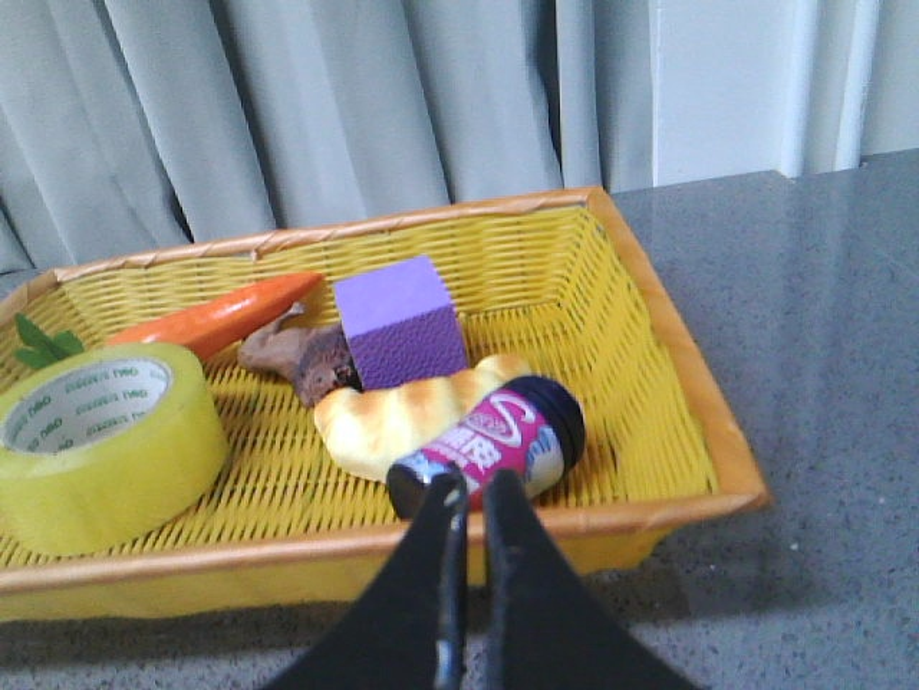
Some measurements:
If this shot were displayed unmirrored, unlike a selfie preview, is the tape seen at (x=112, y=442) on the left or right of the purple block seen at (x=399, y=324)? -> Left
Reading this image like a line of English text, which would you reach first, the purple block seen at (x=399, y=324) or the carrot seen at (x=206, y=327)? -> The carrot
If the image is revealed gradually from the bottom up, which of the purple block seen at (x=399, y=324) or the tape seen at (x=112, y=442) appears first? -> The tape
